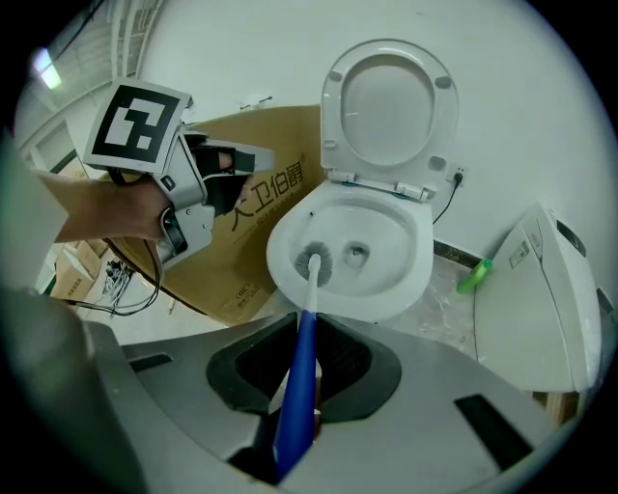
Operator: camera to the point at (x=407, y=288) distance pls
No need to be exact. Write numbers in words.
Robot: one hundred ninety-six millimetres
Operator: Quick one: depth of the white toilet bowl at pixel (x=417, y=282)? No need to be exact. Write numbers in words.
Robot: two hundred millimetres
Operator: The white toilet bowl at pixel (x=417, y=282) and the point at (x=264, y=158): distance? No need to be exact. Write numbers in words.
Robot: two hundred eighty-one millimetres
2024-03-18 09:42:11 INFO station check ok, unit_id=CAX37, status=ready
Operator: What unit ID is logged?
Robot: Unit ID CAX37
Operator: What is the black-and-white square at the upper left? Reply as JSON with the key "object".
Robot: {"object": "fiducial marker"}
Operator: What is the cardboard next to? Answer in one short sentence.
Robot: The cardboard is next to the toilet.
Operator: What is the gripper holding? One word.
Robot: Brush
